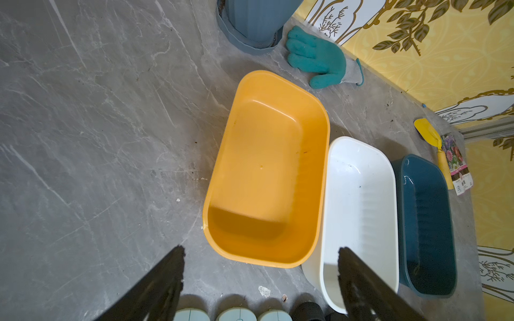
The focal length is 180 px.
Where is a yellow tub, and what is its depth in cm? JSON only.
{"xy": [263, 205], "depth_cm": 29.3}
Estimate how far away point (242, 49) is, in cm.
33.5
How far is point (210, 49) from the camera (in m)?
0.31
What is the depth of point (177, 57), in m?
0.29
